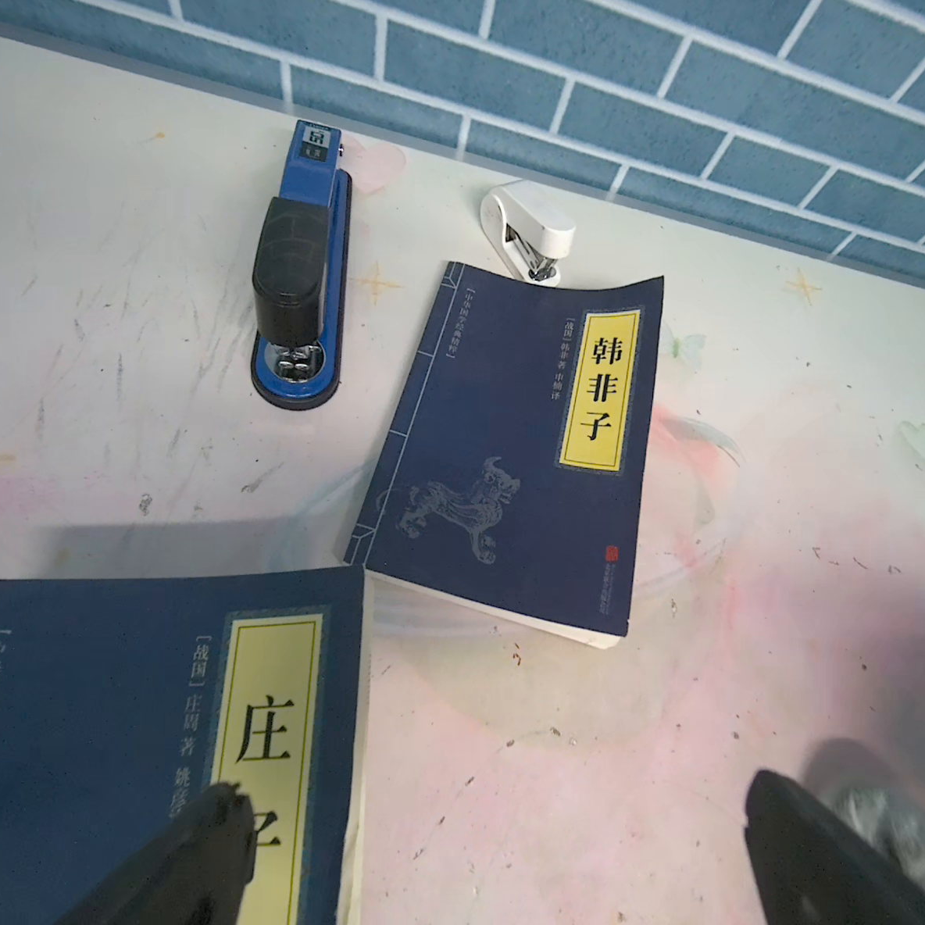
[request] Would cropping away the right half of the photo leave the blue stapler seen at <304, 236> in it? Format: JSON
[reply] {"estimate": "yes"}
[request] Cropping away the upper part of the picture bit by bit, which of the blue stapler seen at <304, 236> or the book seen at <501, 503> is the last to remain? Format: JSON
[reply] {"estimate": "the book"}
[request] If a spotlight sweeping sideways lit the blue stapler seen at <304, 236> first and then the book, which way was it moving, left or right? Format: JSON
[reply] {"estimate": "right"}
